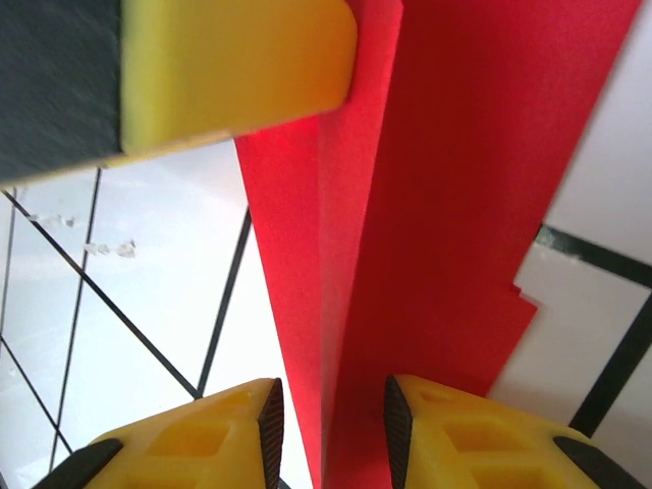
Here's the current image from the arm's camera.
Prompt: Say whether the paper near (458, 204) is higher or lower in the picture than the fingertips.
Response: The paper near (458, 204) is higher in the picture.

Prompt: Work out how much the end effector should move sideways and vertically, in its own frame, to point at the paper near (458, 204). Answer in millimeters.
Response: To line the gripper up with the paper near (458, 204) in its own frame, it should move 26mm right and 43mm up.

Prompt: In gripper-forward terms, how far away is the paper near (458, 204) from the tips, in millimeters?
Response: 11mm.

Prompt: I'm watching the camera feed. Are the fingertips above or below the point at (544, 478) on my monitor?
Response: The fingertips appear above the point at (544, 478) in the camera image.

